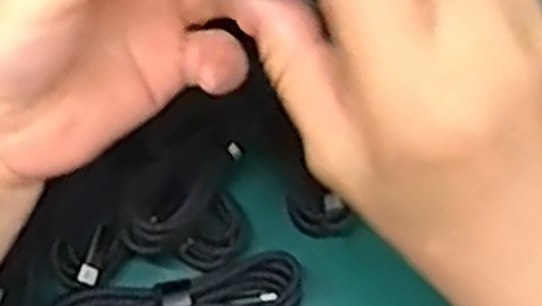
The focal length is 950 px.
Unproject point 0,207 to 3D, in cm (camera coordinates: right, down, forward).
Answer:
(-9.0, 1.8, 32.3)

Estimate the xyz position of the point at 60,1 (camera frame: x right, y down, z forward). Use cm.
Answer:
(-6.2, -4.4, 28.1)

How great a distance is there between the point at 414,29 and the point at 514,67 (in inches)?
0.99

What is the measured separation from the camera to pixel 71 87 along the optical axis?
0.313m

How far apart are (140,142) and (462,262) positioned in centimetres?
20.7

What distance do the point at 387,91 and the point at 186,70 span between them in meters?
0.131

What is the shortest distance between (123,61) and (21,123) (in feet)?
0.131

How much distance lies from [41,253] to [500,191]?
0.247 metres

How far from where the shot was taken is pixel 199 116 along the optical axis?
0.423 m

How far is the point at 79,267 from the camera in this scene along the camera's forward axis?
0.415 meters

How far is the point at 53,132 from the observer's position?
311mm

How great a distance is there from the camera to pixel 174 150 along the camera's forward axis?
0.422 metres

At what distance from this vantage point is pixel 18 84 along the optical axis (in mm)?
293

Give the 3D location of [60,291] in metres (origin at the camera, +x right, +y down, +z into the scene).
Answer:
(-0.091, 0.060, 0.421)

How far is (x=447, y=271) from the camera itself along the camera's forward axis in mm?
252

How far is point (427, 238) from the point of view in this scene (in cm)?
24.5

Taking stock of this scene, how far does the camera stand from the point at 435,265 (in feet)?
0.825
